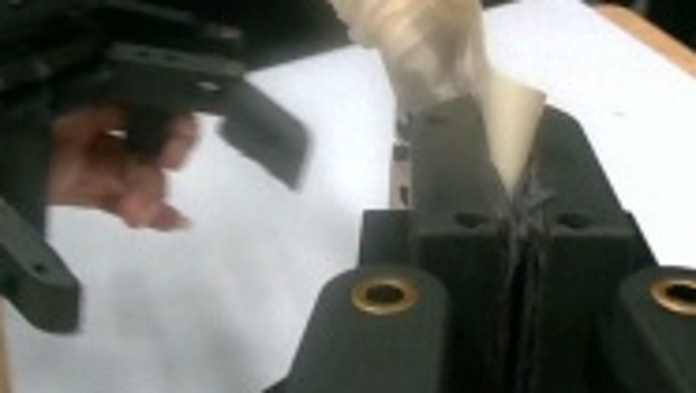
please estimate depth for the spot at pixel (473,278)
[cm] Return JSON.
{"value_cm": 8}
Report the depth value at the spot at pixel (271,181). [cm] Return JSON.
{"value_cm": 54}
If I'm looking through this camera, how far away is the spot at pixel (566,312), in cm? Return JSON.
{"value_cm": 8}
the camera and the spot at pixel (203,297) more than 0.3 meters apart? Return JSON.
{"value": true}
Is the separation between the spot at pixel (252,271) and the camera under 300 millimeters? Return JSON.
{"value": false}
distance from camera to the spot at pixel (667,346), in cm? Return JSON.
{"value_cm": 6}
